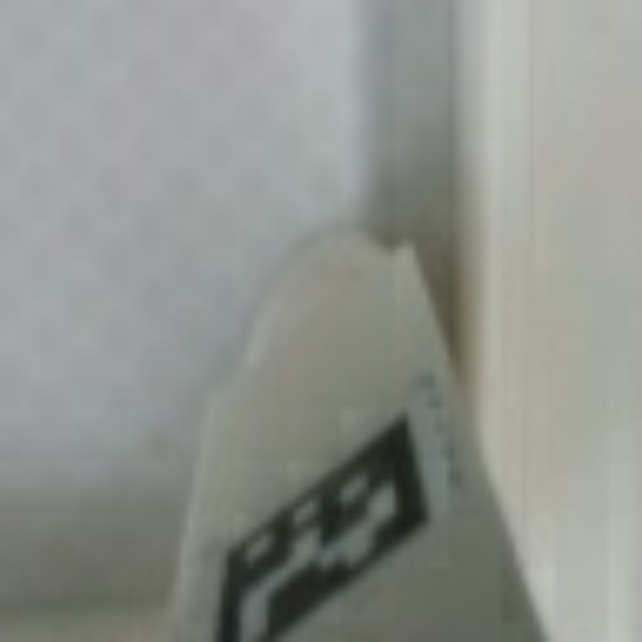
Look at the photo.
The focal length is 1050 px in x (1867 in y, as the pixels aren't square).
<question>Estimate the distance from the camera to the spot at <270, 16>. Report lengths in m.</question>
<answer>0.173 metres</answer>
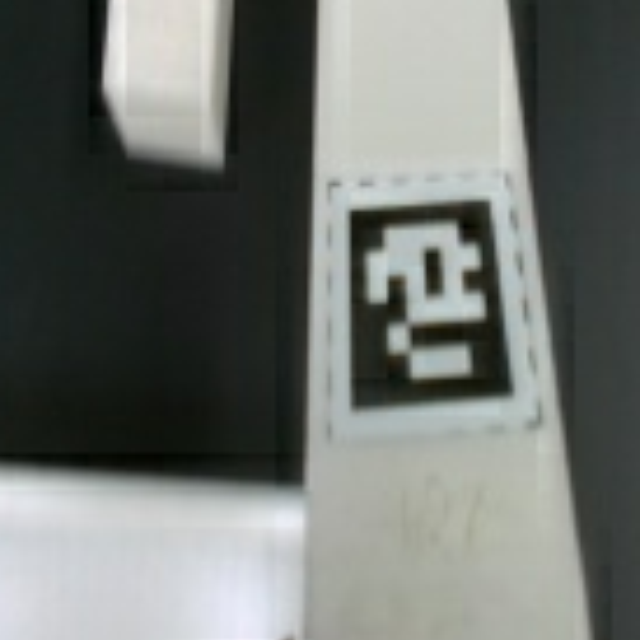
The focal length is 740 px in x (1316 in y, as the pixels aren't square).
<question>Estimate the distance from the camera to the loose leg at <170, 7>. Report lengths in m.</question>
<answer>0.221 metres</answer>
